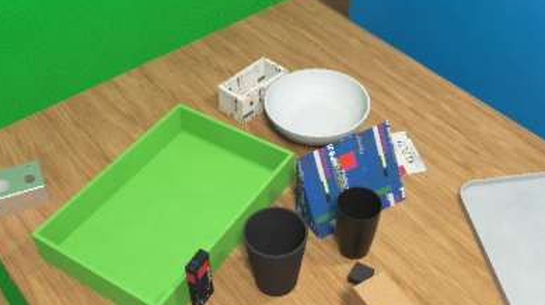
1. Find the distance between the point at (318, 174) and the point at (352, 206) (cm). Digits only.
5.9
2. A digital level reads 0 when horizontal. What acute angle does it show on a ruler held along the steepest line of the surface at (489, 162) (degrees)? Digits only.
0
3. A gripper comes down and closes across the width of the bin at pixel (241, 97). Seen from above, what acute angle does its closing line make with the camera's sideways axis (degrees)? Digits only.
44
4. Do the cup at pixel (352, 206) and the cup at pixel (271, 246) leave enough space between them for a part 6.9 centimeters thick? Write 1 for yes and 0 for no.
0
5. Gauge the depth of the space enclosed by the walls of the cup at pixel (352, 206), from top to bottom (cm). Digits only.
8.3
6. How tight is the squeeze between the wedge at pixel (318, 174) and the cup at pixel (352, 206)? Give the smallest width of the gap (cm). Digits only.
1.2
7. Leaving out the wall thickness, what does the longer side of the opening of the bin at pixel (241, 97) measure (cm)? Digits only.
9.0
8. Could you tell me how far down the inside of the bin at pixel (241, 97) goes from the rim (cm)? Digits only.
4.0
